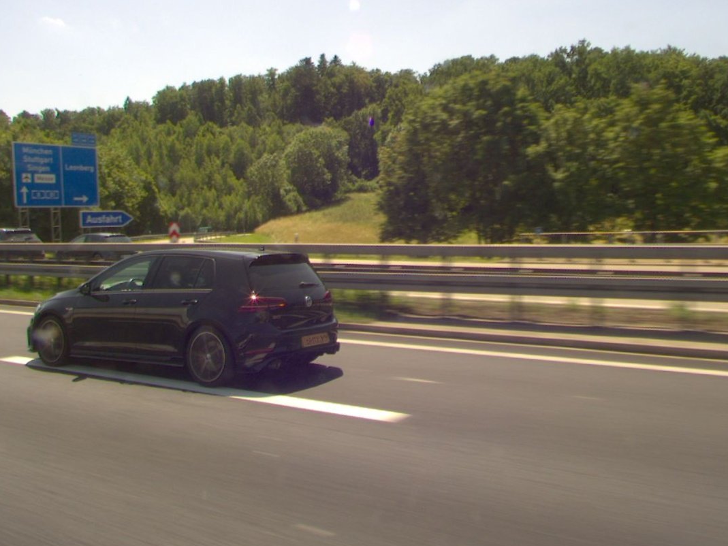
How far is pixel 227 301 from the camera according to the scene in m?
6.93

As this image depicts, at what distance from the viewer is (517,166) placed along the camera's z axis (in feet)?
105

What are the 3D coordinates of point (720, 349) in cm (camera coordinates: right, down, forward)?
(476, 97, 886)

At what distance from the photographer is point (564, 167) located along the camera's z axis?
1280 inches

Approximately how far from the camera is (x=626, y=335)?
9.91m

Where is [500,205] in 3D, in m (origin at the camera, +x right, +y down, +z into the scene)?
(7.10, -3.36, 34.48)

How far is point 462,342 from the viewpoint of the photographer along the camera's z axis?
10.2m

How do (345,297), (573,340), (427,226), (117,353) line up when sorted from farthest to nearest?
(427,226) > (573,340) > (117,353) > (345,297)

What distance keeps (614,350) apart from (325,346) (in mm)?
5020

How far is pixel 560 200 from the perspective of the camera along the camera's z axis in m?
31.1

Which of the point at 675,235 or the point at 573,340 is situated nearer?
the point at 573,340

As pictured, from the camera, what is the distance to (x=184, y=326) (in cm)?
730

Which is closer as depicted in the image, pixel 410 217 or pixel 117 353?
pixel 117 353

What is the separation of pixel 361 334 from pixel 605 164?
27665 mm

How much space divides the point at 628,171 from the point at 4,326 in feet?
82.1

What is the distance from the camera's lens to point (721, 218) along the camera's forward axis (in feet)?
89.3

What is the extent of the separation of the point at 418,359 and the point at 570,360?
195 centimetres

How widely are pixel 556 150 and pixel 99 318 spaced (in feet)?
90.1

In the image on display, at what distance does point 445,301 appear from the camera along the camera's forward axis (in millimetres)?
12050

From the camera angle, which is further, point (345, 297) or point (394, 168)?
point (394, 168)

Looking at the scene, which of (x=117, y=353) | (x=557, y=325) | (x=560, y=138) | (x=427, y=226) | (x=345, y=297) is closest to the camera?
(x=345, y=297)

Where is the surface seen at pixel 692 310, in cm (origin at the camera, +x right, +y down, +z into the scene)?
(564, 61, 1135)

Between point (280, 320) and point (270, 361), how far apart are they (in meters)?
0.46
